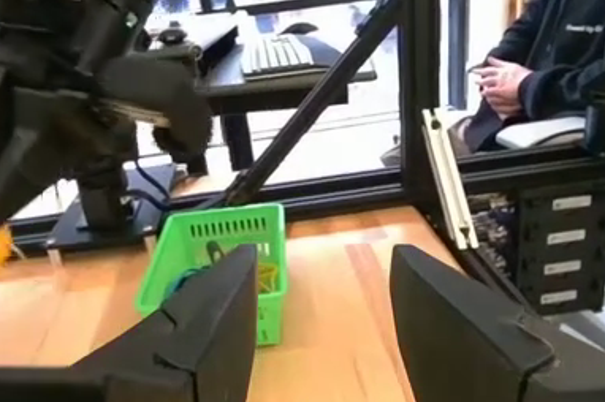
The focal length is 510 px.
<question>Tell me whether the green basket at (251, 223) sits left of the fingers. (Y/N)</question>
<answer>Y</answer>
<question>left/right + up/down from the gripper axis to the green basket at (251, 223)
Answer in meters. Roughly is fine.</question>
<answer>Move 0.04 m left and 0.16 m down.</answer>
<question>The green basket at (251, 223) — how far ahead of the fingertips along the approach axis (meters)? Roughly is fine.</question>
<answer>0.36 m or so.</answer>
